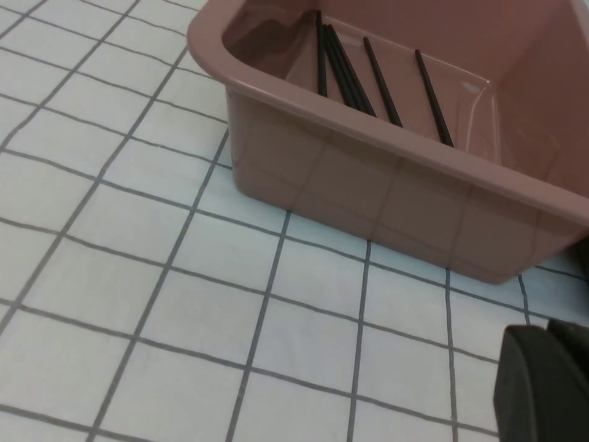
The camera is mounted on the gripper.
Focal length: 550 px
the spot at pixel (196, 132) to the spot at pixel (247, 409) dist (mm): 171
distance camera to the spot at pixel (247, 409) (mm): 224
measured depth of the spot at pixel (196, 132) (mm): 331
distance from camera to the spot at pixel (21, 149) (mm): 286
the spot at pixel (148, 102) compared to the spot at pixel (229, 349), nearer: spot at pixel (229, 349)
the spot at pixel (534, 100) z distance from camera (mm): 400
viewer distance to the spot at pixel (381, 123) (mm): 229
